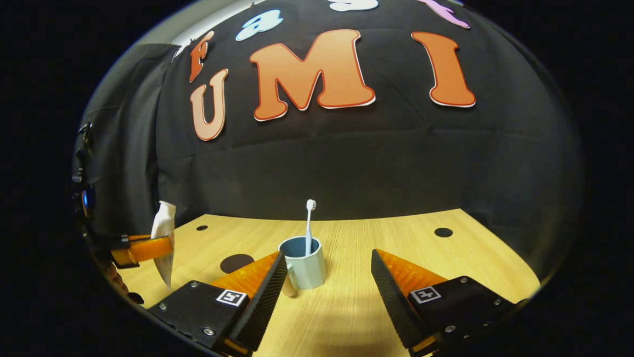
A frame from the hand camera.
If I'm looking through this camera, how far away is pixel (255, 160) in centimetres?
Approx. 53.9 cm.

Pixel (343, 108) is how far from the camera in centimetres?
Approx. 41.1 cm.

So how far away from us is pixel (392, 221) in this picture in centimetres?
Approx. 48.5 cm.

